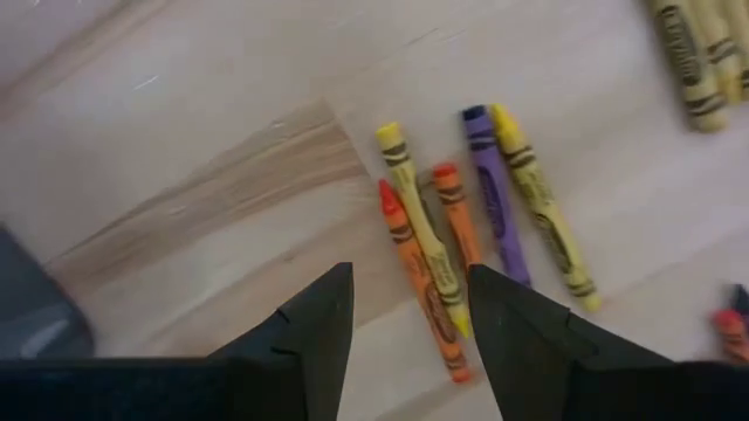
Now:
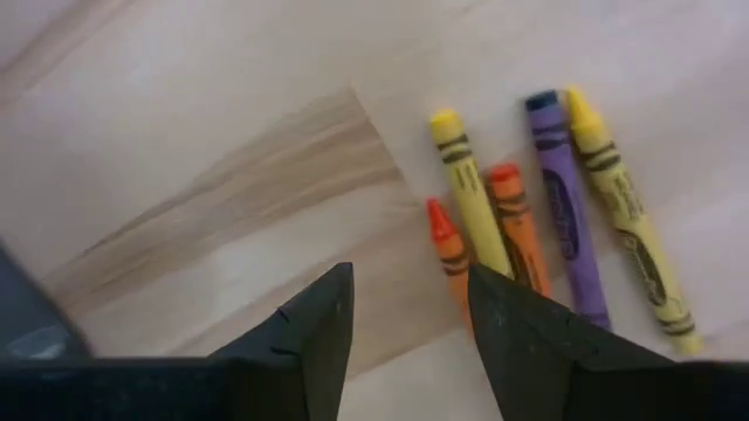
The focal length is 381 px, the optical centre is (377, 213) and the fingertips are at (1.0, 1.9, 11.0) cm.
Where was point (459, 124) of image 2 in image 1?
[399, 135]
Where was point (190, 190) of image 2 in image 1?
[186, 182]
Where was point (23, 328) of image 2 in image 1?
[30, 306]
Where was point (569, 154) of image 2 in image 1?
[496, 154]
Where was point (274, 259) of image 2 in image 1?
[258, 242]
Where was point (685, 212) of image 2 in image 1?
[584, 200]
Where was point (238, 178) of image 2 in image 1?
[228, 173]
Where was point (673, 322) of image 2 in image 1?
[578, 286]
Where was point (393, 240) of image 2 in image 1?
[359, 224]
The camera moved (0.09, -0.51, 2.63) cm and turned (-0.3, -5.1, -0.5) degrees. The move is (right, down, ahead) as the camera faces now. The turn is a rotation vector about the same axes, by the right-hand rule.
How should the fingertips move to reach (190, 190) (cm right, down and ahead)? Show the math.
Match in image 1: (186, 182)
Lens distortion: small
Corrected for the turn = (186, 182) rotated by (0.3, 5.1, 0.5) degrees = (227, 180)
Parallax in x = 227 - 190 = 37 px
Pixels from centre = 227 - 377 = -150 px
Depth = (focal length * move right - pixels from centre * move ahead) / parallax = (381 * 0.09 - (-150) * 2.63) / 37 = (34.29 - (-394.5)) / 37 = 428.79 / 37 = 11.6 cm
Right of the camera = (x - centre x) * depth / focal length = (190 - 377) * 11.6 / 381 = -5.7 cm
Down from the camera = (y - centre y) * depth / focal length = (190 - 213) * 11.6 / 381 = -0.7 cm
From the fingertips = (right, down, depth) - fingertips = (-5.7, -0.7, 11.6) - (1.0, 1.9, 11.0) = (-6.7, -2.6, 0.6) cm
Between the fingers? no
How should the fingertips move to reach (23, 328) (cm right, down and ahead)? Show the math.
Match in image 1: (30, 306)
Lens distortion: small
Corrected for the turn = (30, 306) rotated by (0.3, 5.1, 0.5) degrees = (87, 295)
Parallax in x = 87 - 23 = 64 px
Pixels from centre = 87 - 377 = -290 px
Depth = (focal length * move right - pixels from centre * move ahead) / parallax = (381 * 0.09 - (-290) * 2.63) / 64 = (34.29 - (-762.7)) / 64 = 796.99 / 64 = 12.5 cm
Right of the camera: about -11.8 cm
Down from the camera: about 3.8 cm
From the fingertips = (right, down, depth) - fingertips = (-11.8, 3.8, 12.5) - (1.0, 1.9, 11.0) = (-12.8, 1.9, 1.5) cm
Between the fingers? no
